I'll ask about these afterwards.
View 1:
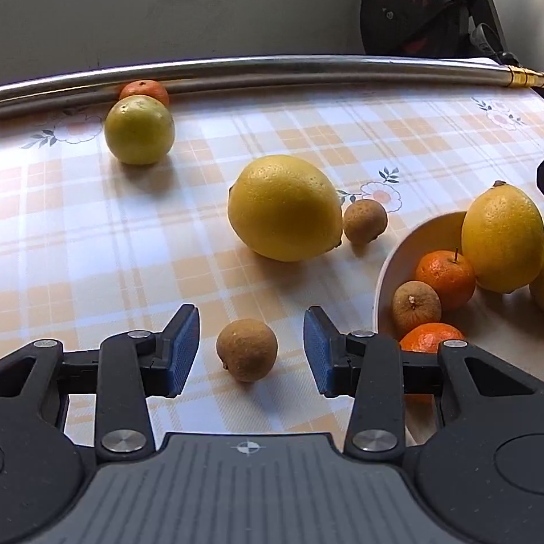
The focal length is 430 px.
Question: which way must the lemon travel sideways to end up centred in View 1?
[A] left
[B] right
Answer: [A] left

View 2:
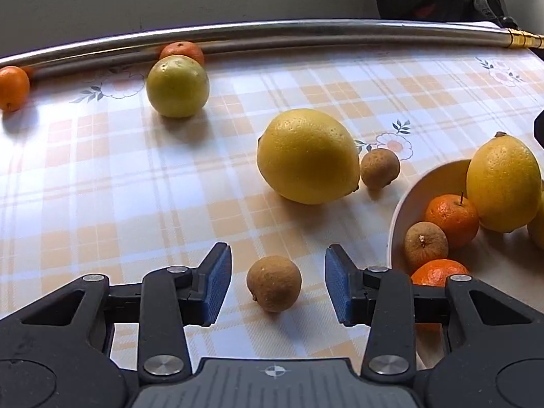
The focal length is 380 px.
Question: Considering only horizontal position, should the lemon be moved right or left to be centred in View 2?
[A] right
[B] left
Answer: [B] left

